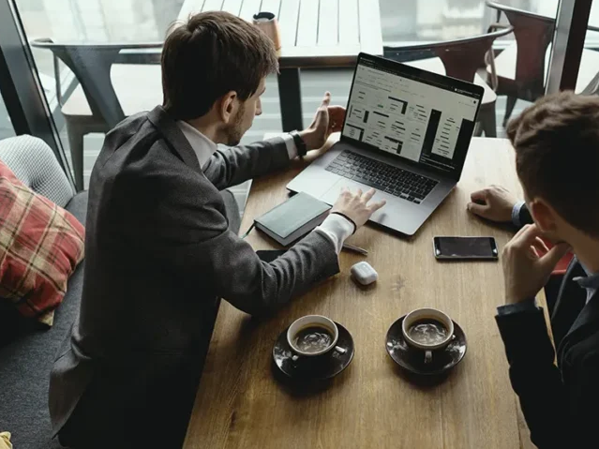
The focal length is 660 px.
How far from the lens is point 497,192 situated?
165 cm

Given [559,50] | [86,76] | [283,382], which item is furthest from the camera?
[86,76]

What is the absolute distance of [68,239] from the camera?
6.95 feet

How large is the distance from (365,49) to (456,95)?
559mm

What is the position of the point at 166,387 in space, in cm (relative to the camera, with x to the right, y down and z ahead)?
(-30, 37, 154)

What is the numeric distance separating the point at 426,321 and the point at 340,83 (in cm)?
171

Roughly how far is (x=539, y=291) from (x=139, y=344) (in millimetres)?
865

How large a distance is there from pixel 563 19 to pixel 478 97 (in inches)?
29.1

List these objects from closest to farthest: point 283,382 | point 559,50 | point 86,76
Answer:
point 283,382 → point 559,50 → point 86,76

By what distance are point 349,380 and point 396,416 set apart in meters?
0.13

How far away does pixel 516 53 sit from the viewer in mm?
2457

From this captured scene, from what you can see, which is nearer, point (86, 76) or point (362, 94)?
point (362, 94)

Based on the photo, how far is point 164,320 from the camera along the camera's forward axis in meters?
1.47

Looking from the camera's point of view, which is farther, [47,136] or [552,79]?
[47,136]

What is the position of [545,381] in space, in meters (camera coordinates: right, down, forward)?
(0.43, 0.28, 1.13)

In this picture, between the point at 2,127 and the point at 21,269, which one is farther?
the point at 2,127

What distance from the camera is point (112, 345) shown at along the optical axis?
1493mm

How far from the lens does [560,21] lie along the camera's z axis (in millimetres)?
2168

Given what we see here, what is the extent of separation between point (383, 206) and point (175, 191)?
58 centimetres

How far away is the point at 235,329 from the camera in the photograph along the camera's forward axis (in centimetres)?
144

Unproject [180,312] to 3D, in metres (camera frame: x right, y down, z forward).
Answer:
(-0.26, 0.19, 1.49)

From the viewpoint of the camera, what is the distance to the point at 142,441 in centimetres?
159

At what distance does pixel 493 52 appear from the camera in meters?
2.45
